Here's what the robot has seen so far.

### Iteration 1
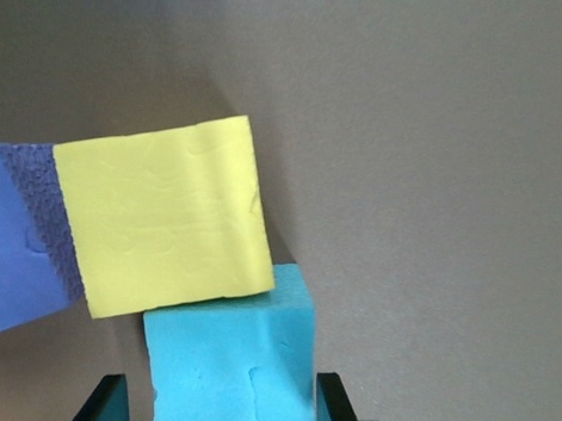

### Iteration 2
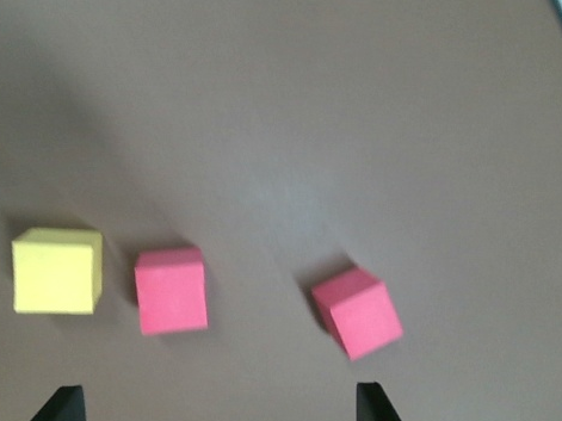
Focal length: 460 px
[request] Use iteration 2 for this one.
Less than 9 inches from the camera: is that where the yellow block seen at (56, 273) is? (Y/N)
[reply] N
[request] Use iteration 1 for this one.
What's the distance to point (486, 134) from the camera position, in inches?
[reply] 8.4
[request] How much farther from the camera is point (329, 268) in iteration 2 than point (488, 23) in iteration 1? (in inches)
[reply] 11.2
